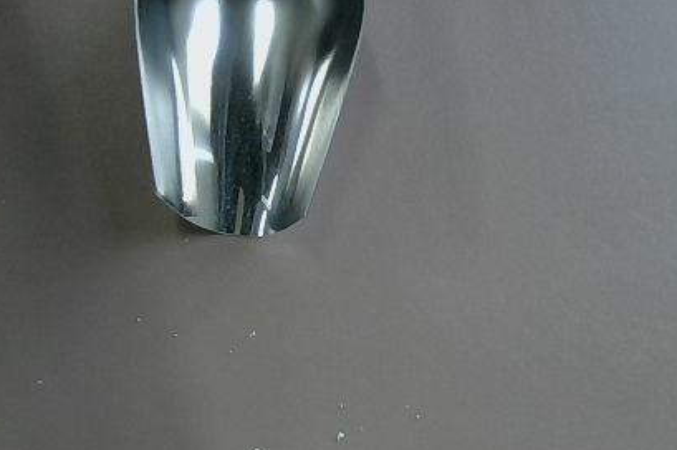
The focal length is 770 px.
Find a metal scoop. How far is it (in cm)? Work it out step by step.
Position in the image: (247, 70)
Edges: (139, 63), (353, 63)
Size in the image = 353 - 139 = 214 px
Physical size ~ 9.1 cm
Depth = focal length * physical size / size in the image = 770 * 9.1 / 214 = 32.7 cm
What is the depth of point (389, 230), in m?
0.362
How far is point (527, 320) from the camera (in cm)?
36.4
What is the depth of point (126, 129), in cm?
35.7
